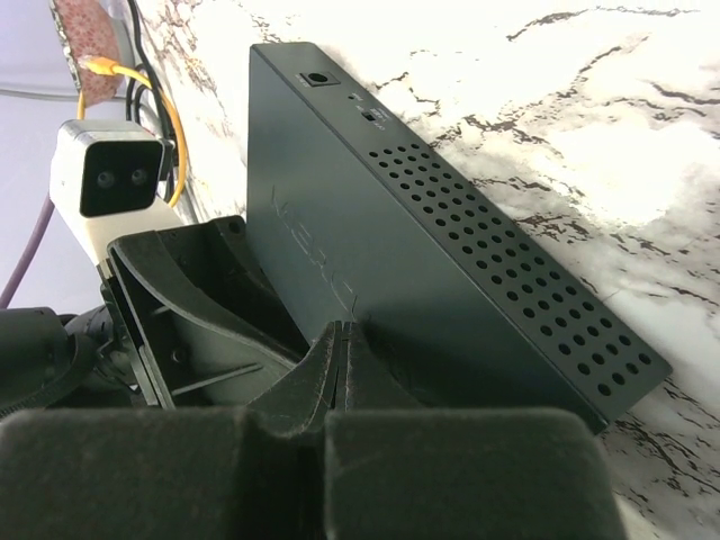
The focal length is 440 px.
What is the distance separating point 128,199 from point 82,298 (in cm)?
54.3

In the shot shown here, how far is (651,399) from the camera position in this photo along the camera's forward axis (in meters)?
0.10

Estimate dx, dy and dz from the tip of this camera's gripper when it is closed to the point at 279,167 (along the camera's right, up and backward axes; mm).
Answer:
(-25, 59, -15)

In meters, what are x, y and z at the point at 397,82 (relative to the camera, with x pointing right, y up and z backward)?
(0.011, 0.058, -0.134)

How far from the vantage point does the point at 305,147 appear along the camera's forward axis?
0.469ft

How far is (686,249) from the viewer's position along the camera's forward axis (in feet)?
0.27

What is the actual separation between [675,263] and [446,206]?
0.05 m

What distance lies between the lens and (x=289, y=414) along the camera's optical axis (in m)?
0.07

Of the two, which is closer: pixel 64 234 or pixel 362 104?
pixel 362 104

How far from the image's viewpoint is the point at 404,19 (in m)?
0.12

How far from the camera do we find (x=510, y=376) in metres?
0.10

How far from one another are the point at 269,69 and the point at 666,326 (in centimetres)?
13.5

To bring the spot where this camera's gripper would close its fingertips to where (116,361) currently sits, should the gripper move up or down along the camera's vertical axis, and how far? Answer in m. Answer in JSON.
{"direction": "down", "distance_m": 0.031}

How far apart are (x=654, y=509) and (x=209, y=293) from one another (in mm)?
201

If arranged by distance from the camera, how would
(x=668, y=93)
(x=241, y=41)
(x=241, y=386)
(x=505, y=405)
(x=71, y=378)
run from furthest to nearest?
(x=71, y=378) > (x=241, y=41) > (x=241, y=386) > (x=505, y=405) > (x=668, y=93)

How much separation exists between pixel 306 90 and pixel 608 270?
100mm

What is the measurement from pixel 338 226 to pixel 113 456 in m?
0.11

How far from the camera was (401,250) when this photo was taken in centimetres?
11.6

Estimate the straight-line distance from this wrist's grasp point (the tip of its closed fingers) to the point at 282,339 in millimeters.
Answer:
79

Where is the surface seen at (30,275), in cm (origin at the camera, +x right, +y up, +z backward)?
(-46.9, -0.4, -61.6)

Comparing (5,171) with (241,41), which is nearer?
(241,41)

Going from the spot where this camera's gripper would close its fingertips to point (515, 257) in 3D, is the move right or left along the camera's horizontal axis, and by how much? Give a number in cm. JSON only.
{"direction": "right", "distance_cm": 4.2}

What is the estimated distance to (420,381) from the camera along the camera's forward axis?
128 millimetres

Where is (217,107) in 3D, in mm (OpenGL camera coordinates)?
(-93, 105, -280)

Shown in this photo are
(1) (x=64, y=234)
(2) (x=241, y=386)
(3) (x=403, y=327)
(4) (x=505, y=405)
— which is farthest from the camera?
(1) (x=64, y=234)

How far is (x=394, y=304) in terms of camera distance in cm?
12.6

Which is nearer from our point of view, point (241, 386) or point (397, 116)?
point (397, 116)
